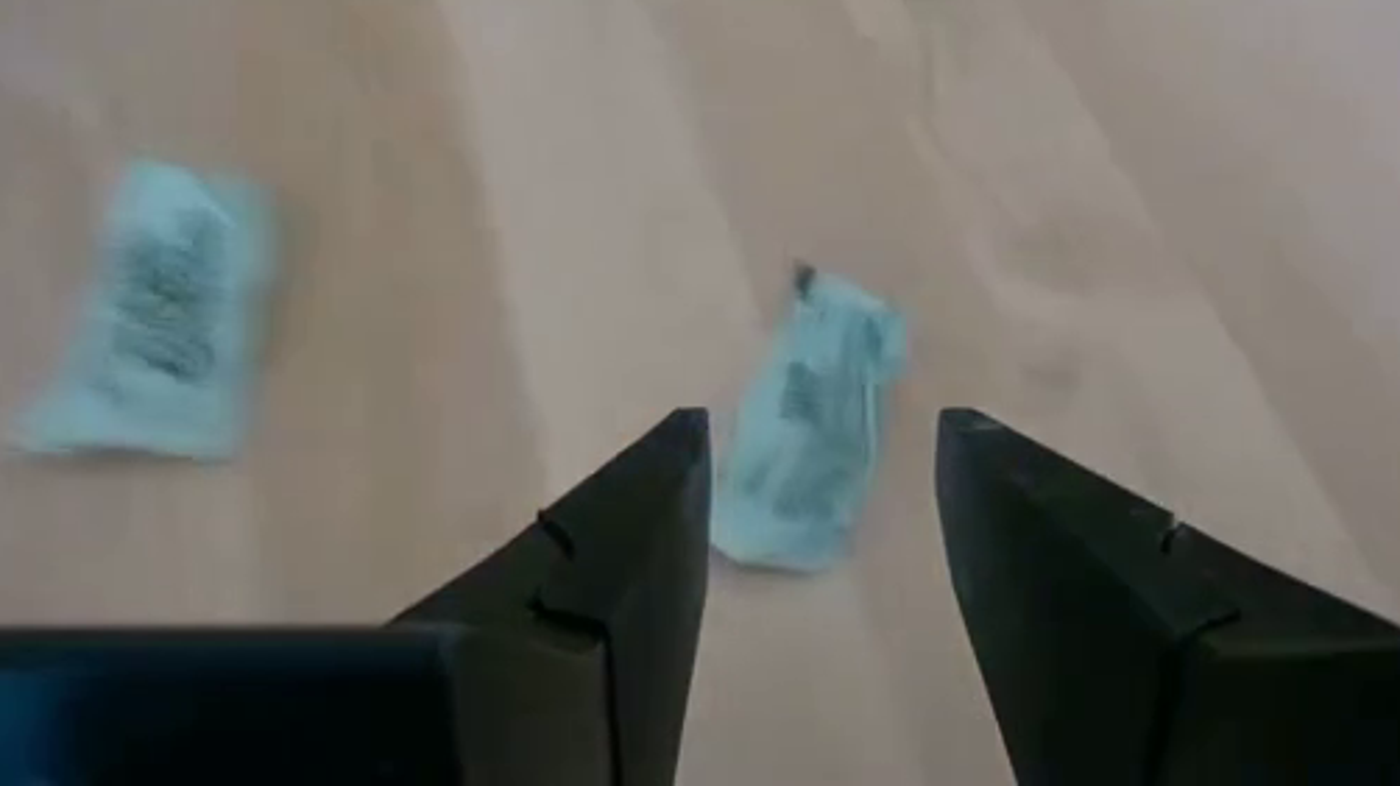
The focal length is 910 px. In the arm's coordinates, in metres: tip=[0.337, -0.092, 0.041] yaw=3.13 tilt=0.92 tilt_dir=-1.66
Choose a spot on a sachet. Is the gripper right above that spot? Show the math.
Sachet: at (812, 430)
Going straight down, the gripper lands at: (766, 560)
Error right in the picture ≈ 0.009 m
Error up in the picture ≈ 0.024 m
Picture right, in the arm's axes = (cos(yaw), sin(yaw)) = (cos(3.13), sin(3.13)) = (-1.000, 0.012)
Picture up, in the arm's axes = (-sin(yaw), cos(yaw)) = (-0.012, -1.000)
Move = error right · picture right + error up · picture up = 0.009 · (-1.000, 0.012) + 0.024 · (-0.012, -1.000) = (-0.009, -0.024) m
Goal = tip + move = (0.337, -0.092) + (-0.009, -0.024) = (0.328, -0.116) m
Distance to move = √((-0.009)² + (-0.024)²) = 0.026 m
Lined up (within 0.02 m)? 0.026 ≥ 0.02, so no
